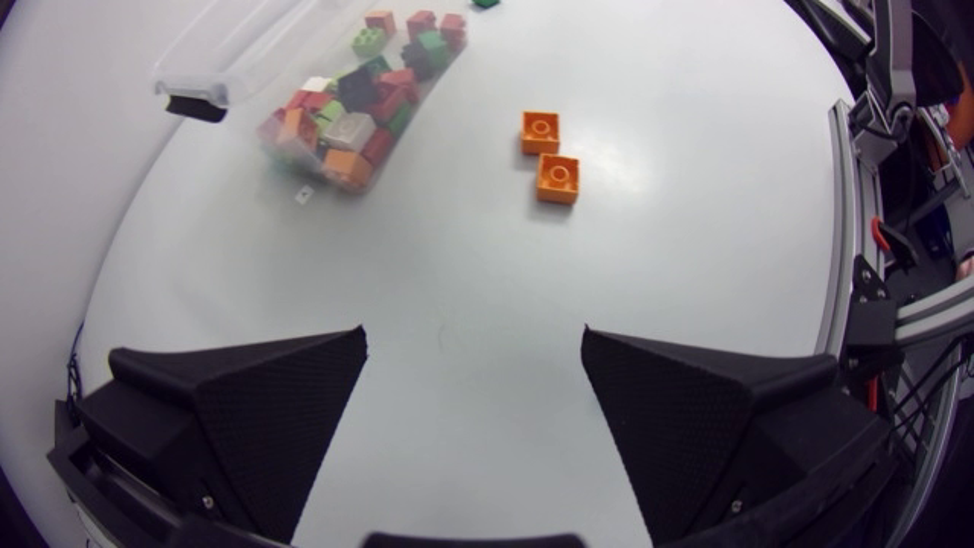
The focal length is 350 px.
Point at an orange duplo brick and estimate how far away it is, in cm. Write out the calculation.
Location: (556, 166)
Edge pixels: (538, 176), (579, 181)
Size in the image = sqrt((579 - 538)**2 + (181 - 176)**2) = 41 px
True size ~ 3.3 cm
Depth = focal length * true size / size in the image = 350 * 3.3 / 41 = 28.2 cm
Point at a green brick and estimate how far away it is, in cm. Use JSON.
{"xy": [370, 40], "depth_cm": 19.6}
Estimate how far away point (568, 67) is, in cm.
31.7
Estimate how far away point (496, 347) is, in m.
0.239
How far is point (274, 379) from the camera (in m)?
0.063
